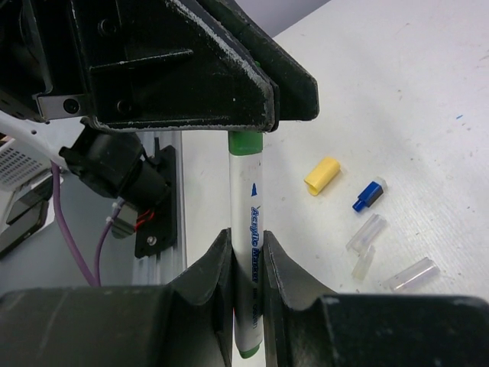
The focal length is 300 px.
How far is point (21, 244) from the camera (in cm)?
63.7
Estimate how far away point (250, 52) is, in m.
0.094
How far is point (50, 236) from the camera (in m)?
0.590
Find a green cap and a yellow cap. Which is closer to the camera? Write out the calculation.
Green cap: pixel (245, 143), depth ≈ 9.8 cm
Yellow cap: pixel (326, 170), depth ≈ 33.0 cm
Depths: 9.8 < 33.0
Answer: green cap
